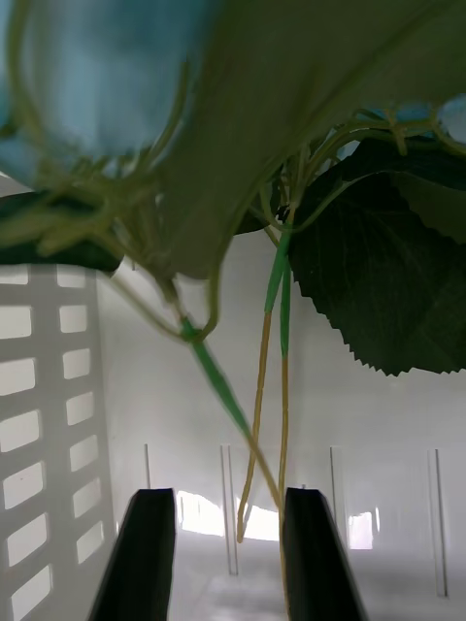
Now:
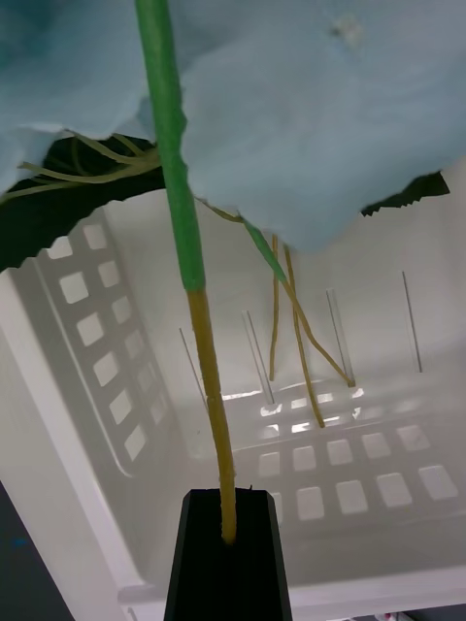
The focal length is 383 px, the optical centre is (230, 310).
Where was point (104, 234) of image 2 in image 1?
[87, 316]
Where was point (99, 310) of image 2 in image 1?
[43, 406]
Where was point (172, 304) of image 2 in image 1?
[143, 413]
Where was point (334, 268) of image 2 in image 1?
[345, 420]
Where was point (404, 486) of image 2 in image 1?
out of view
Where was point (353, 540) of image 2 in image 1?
out of view
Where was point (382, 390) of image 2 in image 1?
[385, 605]
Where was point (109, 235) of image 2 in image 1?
[93, 318]
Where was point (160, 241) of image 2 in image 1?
[147, 337]
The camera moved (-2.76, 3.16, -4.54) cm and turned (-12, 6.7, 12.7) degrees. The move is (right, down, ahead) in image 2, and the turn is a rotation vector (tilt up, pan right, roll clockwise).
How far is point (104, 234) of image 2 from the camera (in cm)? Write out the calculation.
In image 1: (87, 316)
Lens distortion: small
Corrected for the turn = (87, 316) rotated by (12, -6.7, -12.7) degrees = (28, 272)
Shift in x = 28 − 104 = -76 px
Pixels from centre = 28 − 230 = -202 px
Depth = (focal length × move right − pixels from centre × move ahead) / shift = (383 × (-2.76) − (-202) × (-4.54)) / (-76) = (-1057.08 − 917.08) / (-76) = -1974.16 / (-76) = 26.0 cm
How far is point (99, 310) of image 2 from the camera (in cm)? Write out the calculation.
In image 1: (43, 406)
Lens distortion: small
Corrected for the turn = (43, 406) rotated by (12, -6.7, -12.7) degrees = (12, 372)
Shift in x = 12 − 99 = -87 px
Pixels from centre = 12 − 230 = -218 px
Depth = (focal length × move right − pixels from centre × move ahead) / shift = (383 × (-2.76) − (-218) × (-4.54)) / (-87) = (-1057.08 − 989.72) / (-87) = -2046.8 / (-87) = 23.5 cm
